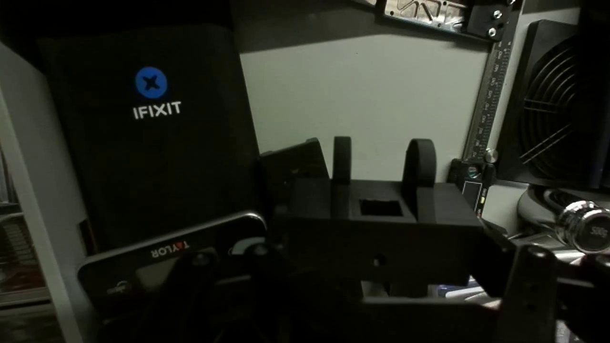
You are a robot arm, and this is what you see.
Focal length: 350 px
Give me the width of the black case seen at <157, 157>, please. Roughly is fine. around 13 centimeters
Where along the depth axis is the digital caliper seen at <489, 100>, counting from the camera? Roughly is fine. around 28 centimeters
